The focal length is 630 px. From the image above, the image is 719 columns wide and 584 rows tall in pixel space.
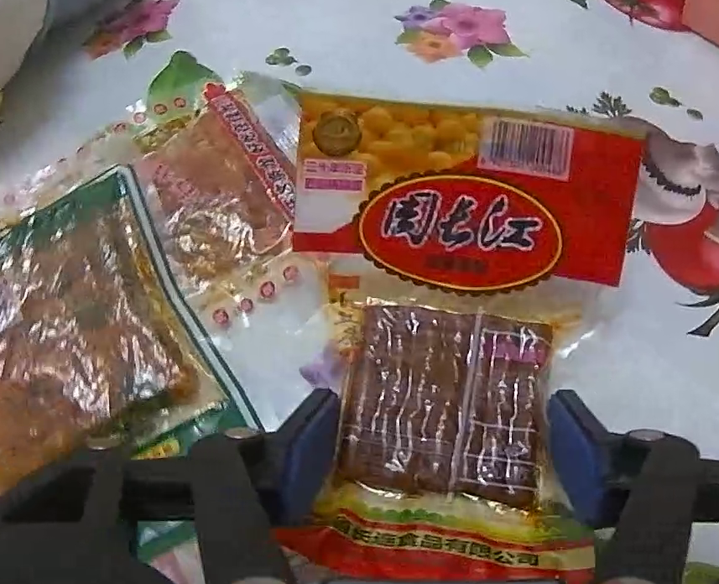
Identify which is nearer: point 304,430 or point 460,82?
point 304,430

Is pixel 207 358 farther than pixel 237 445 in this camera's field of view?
Yes

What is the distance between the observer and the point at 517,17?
0.275 m

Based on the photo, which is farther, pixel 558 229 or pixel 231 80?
pixel 231 80

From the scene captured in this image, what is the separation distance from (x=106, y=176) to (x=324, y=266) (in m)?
0.092

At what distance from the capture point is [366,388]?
0.536 feet

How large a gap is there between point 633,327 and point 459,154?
0.075 meters

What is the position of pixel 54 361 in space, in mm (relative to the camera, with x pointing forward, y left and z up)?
(174, 93, -21)

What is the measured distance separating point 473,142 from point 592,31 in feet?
0.523

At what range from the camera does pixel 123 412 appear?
0.552 ft

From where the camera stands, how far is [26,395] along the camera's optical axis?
16.8 cm

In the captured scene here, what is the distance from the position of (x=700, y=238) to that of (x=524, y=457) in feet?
0.350

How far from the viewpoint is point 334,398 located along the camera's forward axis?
14.8 cm

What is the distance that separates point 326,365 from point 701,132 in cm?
17.9

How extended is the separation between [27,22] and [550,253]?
24.8 centimetres

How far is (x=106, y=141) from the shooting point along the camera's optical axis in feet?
0.777

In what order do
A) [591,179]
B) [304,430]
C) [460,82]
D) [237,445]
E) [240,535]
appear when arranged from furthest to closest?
[460,82], [591,179], [304,430], [237,445], [240,535]

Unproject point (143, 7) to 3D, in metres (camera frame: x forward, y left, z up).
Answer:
(0.308, 0.124, 0.154)

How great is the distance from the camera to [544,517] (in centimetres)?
14.3

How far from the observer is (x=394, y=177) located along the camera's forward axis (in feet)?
0.545

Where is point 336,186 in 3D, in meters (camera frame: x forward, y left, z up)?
(0.168, 0.006, 0.028)

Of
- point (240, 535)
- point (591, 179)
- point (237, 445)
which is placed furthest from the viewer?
point (591, 179)

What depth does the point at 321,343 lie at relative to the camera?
18.1cm
